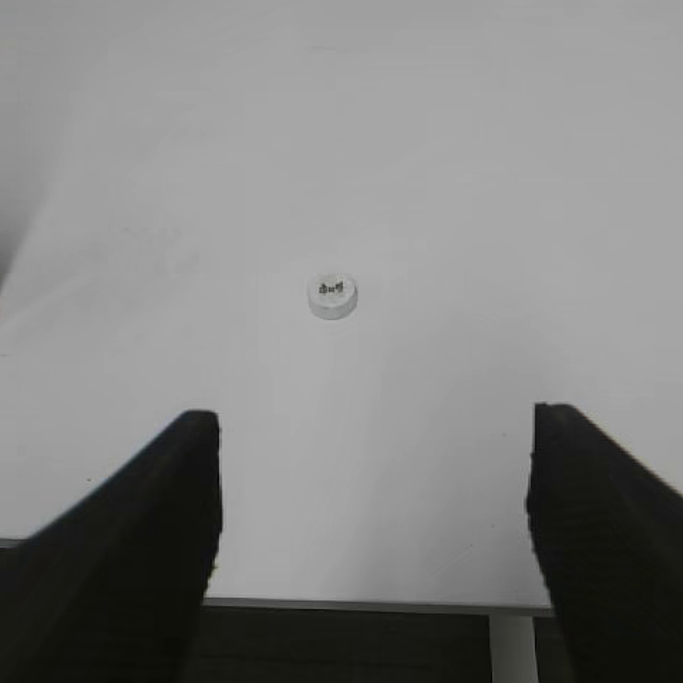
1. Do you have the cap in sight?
Yes.
